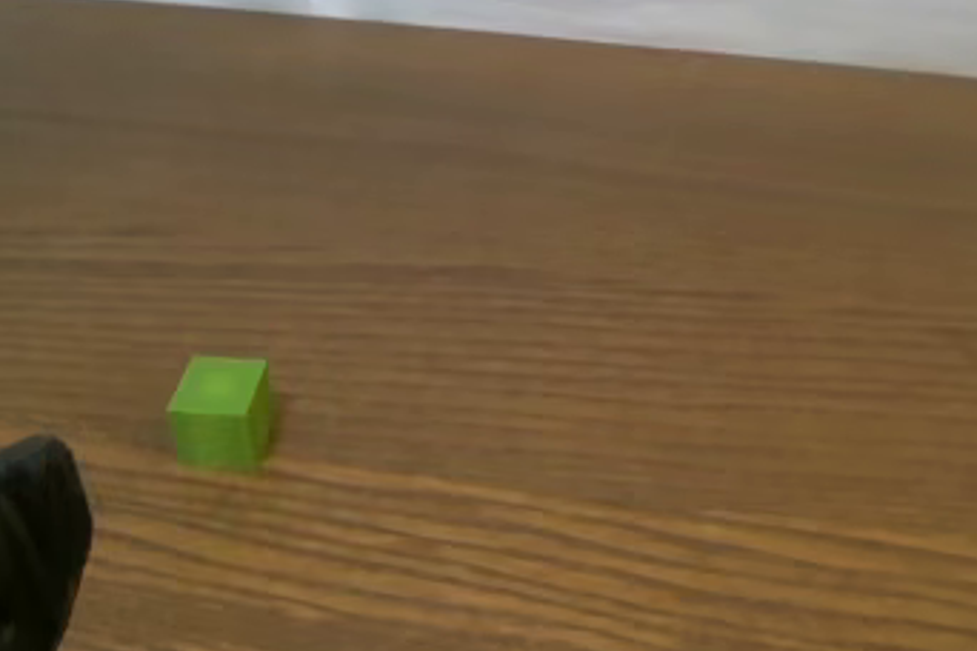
Is the green cube at (221, 409) found on the right side of the jaws from the camera's view?
=> no
Does the TCP fall short of the green cube at (221, 409) after 10 cm along its heading?
=> yes
